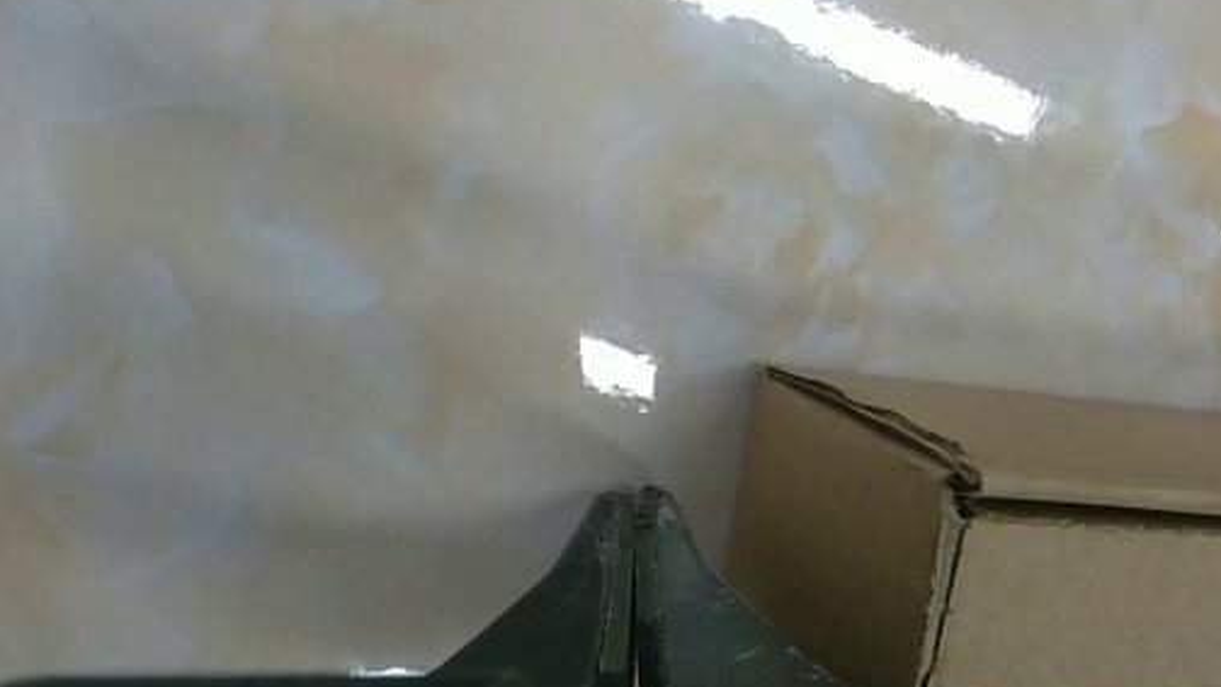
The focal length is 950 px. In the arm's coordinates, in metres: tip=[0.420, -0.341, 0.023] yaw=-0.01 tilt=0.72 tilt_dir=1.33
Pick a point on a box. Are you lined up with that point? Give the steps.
Box: pixel (950, 540)
Spot straight below the gripper: (631, 508)
Offset right in the picture ~ 0.023 m
Offset up in the picture ~ 0.011 m (as if seen from straight overhead; perspective puts the point's pixel below the landing spot)
Picture right, in the arm's axes = (cos(yaw), sin(yaw)) = (cos(-0.01), sin(-0.01)) = (1.000, -0.010)
Picture up, in the arm's axes = (-sin(yaw), cos(yaw)) = (0.010, 1.000)
Move = offset right * picture right + offset up * picture up = 0.023 * (1.000, -0.010) + 0.011 * (0.010, 1.000) = (0.023, 0.011) m
Target = tip + move = (0.420, -0.341) + (0.023, 0.011) = (0.443, -0.330) m
Distance to move = sqrt(0.023**2 + 0.011**2) = 0.025 m
Lined up (within 0.02 m)? 0.025 >= 0.02, so no
